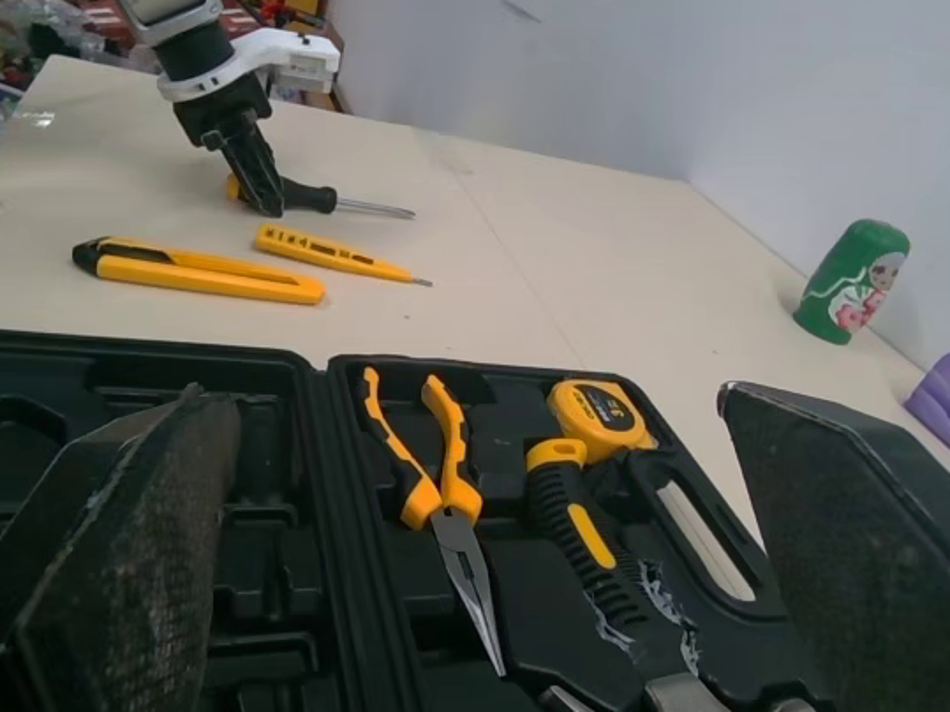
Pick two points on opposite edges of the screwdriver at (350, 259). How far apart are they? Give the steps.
Physical size ≈ 13.0 cm
Endpoints: (258, 234), (431, 282)
Size in pixels = √((431 - 258)² + (282 - 234)²) = 180 px
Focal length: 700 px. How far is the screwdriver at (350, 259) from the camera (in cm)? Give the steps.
Distance from the camera = focal length · physical size / size in pixels = 700 · 13.0 / 180 = 50.6 cm
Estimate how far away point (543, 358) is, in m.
0.479
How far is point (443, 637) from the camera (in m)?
0.252
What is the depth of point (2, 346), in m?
0.301
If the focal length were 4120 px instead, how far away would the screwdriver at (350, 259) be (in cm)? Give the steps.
Distance from the camera = focal length · physical size / size in pixels = 4120 · 13.0 / 180 = 297.6 cm
